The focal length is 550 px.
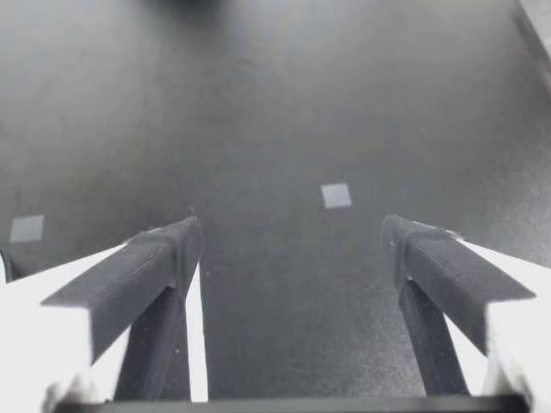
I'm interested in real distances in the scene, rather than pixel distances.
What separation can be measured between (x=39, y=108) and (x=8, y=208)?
7.8 cm

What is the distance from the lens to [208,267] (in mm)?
332

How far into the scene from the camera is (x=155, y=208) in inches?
13.66

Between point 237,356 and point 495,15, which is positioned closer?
point 237,356

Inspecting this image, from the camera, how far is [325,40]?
423mm

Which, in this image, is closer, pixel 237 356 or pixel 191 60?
pixel 237 356

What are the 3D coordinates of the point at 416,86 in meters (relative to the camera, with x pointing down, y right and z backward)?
(-0.087, 0.092, -0.408)

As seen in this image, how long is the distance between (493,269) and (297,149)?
0.30m

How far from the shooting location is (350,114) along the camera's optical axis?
392 mm

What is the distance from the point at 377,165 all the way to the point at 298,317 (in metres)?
0.12

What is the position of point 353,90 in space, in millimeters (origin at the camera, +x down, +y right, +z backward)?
(-83, 44, -402)

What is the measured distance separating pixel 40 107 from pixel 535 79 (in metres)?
0.36

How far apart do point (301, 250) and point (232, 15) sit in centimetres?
20.4

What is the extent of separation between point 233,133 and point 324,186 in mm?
73

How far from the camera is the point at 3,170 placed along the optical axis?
0.35 metres

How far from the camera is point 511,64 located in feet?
1.40

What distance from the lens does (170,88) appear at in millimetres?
393

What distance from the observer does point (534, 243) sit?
13.92 inches

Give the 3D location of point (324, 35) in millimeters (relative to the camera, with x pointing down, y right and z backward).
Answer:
(-130, 24, -426)

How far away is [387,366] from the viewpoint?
1.021 feet
